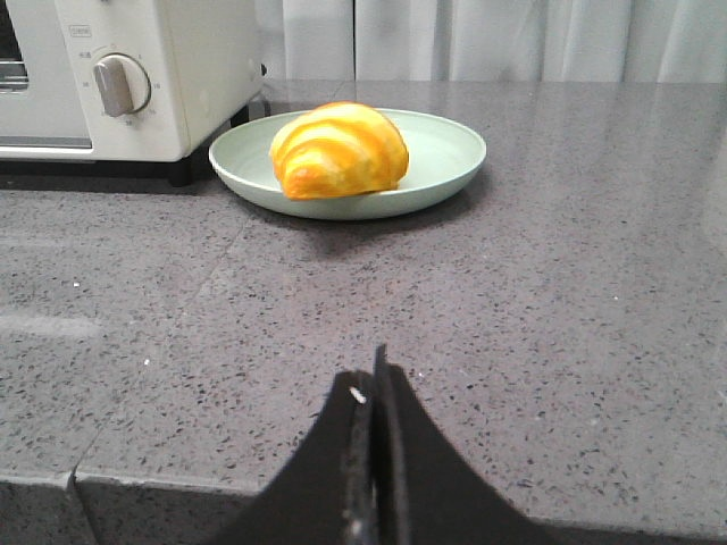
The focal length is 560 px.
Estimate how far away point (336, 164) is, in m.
0.294
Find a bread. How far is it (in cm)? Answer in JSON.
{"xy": [339, 151], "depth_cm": 29.7}
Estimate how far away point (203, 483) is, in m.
0.183
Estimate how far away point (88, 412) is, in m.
0.211
